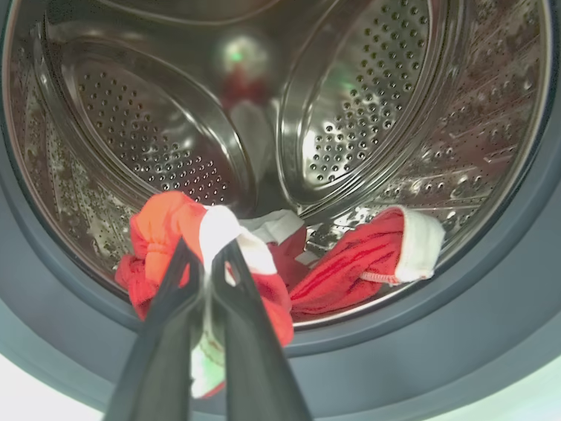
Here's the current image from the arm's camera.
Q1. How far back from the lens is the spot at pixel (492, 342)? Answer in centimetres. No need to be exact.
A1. roughly 21 centimetres

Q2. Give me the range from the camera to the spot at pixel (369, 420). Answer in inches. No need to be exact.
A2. roughly 9 inches

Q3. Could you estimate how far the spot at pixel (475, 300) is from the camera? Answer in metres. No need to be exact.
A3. roughly 0.23 metres

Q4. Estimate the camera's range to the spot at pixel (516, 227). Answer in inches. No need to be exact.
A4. roughly 8 inches

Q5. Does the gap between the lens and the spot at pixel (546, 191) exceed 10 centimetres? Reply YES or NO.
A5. YES

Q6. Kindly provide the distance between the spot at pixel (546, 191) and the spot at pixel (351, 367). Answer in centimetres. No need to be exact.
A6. roughly 15 centimetres

